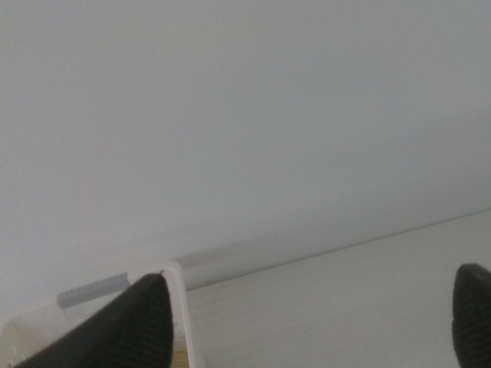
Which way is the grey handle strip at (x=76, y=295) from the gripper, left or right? left
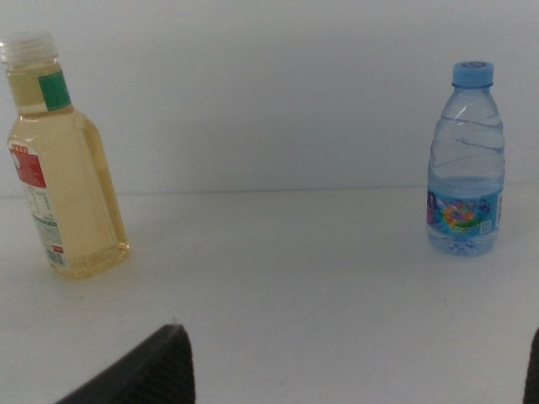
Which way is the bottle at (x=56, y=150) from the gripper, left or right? left
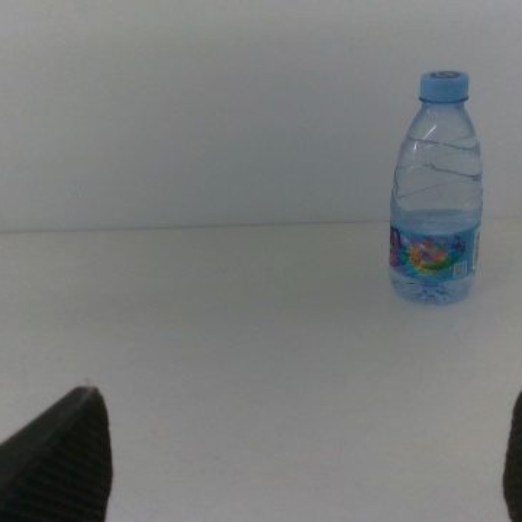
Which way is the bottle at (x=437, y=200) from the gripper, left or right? right
